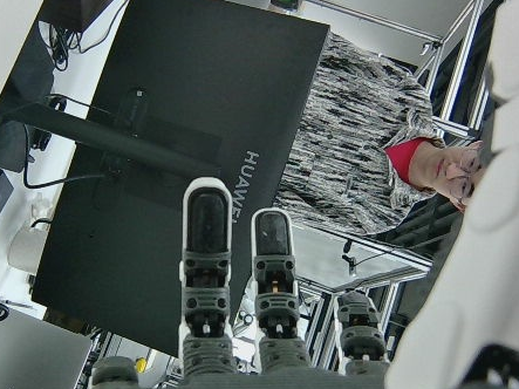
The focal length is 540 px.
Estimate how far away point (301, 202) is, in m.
1.411
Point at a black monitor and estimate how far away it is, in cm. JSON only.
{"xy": [209, 77], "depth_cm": 80.1}
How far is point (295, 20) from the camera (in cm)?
79.3
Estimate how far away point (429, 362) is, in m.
0.089
